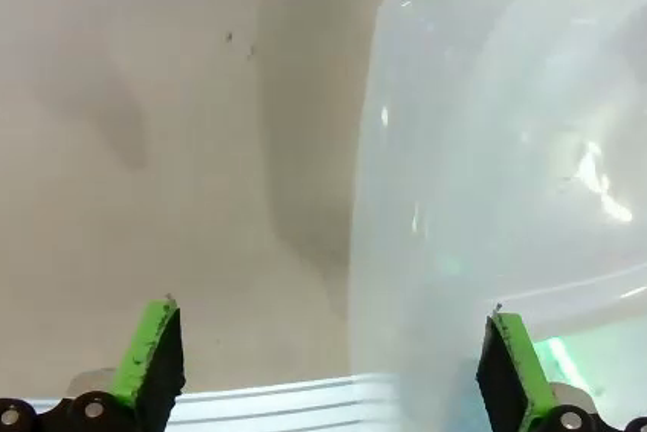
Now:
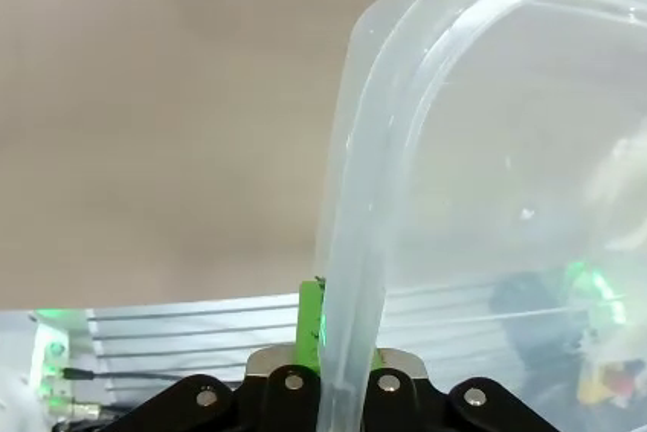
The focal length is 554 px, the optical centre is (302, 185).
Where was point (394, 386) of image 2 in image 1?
on the gripper
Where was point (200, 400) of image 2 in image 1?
on the gripper
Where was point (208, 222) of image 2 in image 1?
out of view
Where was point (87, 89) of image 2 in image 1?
out of view
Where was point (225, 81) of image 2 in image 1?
out of view
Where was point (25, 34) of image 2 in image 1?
out of view
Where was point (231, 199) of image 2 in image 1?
out of view
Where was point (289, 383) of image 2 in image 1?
on the gripper
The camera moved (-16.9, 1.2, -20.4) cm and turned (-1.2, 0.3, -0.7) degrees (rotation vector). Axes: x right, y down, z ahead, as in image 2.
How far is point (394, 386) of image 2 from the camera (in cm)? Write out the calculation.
In image 1: it moves with the camera, so can't triangulate
Depth by eye ≈ 10.8 cm
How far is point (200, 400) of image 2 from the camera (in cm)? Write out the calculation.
In image 1: it moves with the camera, so can't triangulate
Depth by eye ≈ 10.1 cm
